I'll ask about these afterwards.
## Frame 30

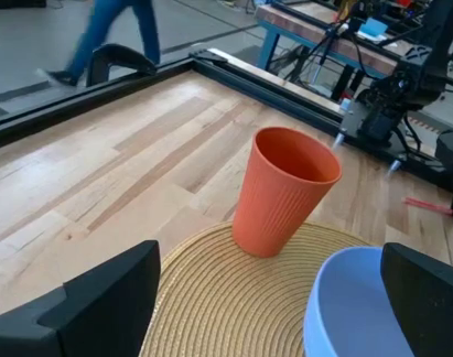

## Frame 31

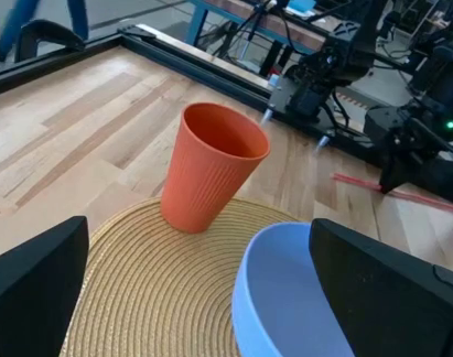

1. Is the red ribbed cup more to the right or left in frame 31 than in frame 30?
left
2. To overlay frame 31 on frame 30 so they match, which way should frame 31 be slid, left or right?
right
